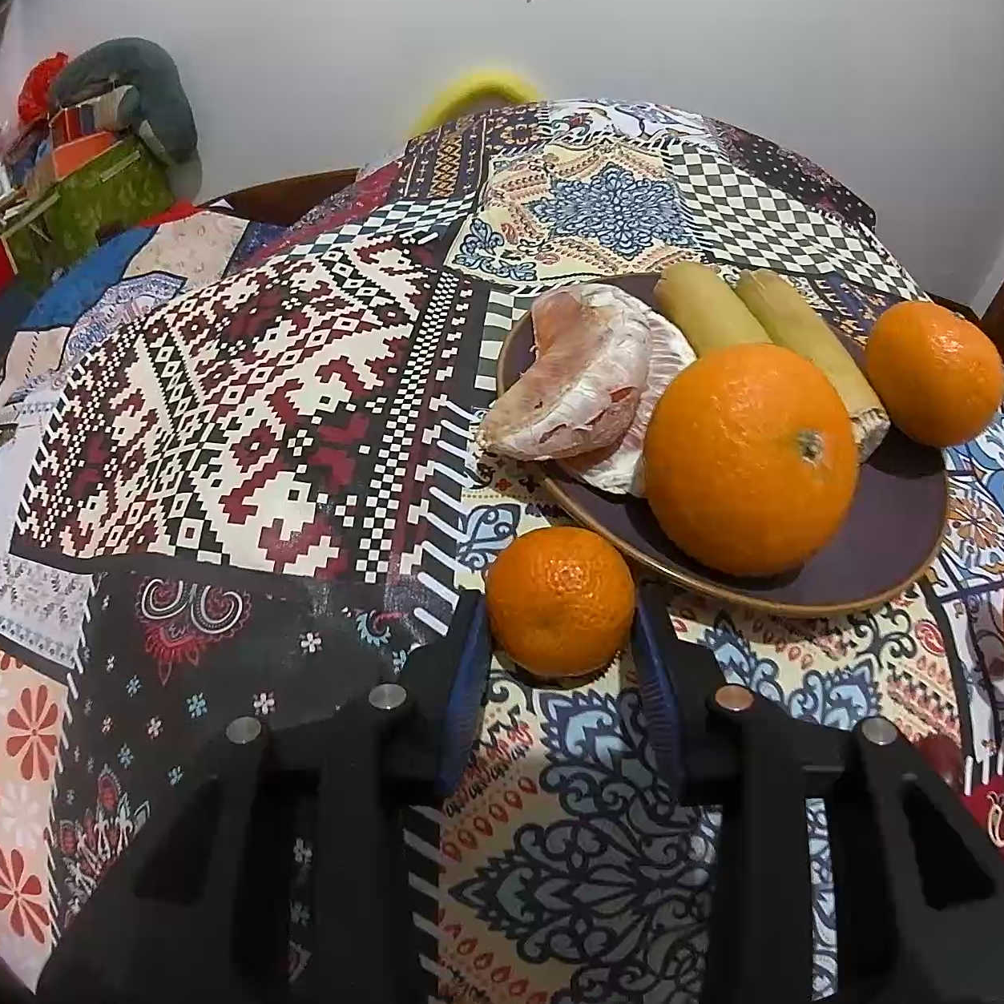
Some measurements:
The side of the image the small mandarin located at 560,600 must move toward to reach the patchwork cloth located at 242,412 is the left.
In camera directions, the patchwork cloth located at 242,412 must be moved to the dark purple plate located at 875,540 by 0.230 metres to the right, 0.047 metres down and 0.006 metres back.
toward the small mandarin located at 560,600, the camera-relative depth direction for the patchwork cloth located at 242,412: closer
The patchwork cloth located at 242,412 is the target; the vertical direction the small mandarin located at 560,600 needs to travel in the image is up.
